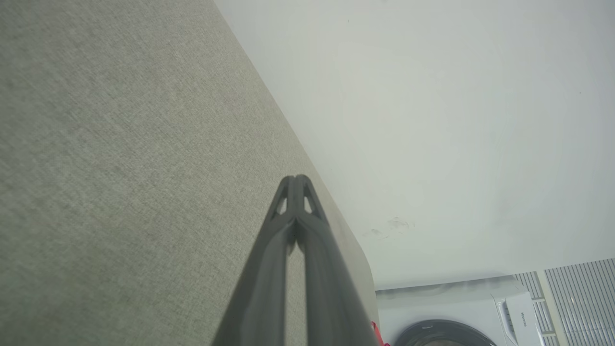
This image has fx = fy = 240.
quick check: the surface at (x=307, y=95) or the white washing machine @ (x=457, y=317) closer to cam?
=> the surface at (x=307, y=95)
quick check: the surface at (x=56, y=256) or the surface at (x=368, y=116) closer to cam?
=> the surface at (x=56, y=256)
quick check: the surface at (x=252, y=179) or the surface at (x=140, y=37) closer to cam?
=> the surface at (x=140, y=37)
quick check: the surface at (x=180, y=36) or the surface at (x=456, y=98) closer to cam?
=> the surface at (x=180, y=36)
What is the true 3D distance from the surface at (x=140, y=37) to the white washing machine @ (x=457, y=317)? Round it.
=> about 143 centimetres
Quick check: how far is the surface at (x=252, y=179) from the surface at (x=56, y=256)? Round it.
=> about 17 centimetres
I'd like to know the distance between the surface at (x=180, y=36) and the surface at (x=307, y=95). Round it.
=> about 41 centimetres
